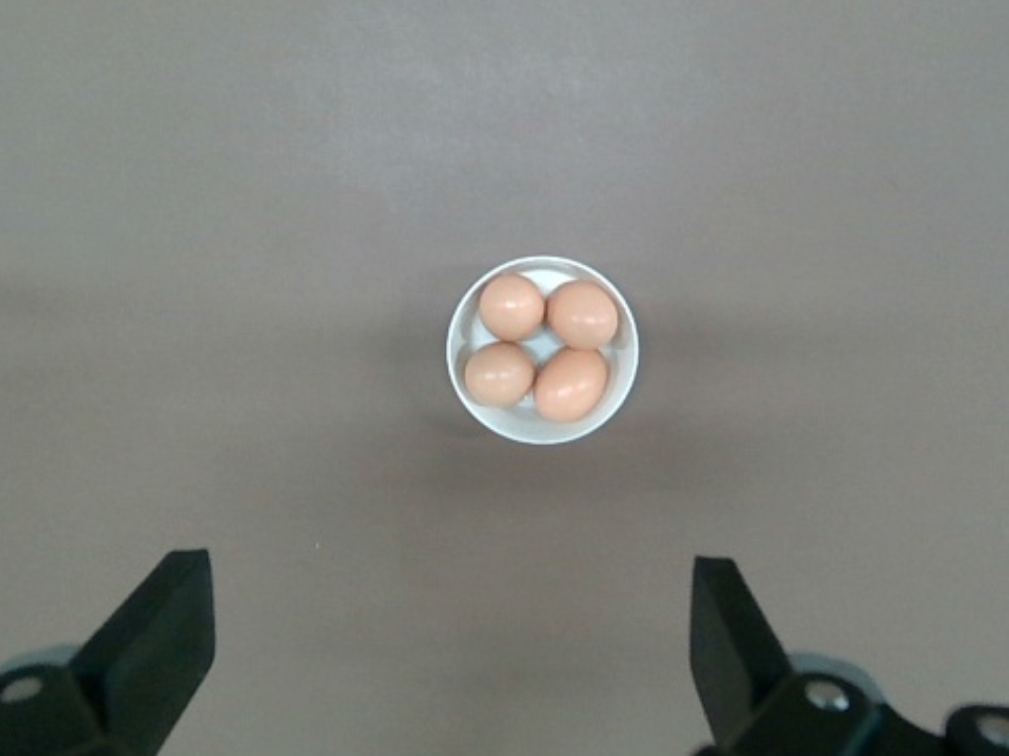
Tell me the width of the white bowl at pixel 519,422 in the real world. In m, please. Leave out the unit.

0.119

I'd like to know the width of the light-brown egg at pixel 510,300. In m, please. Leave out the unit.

0.040

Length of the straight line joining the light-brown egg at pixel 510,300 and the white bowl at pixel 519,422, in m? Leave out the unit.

0.082

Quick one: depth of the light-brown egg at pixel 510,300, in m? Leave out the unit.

0.498

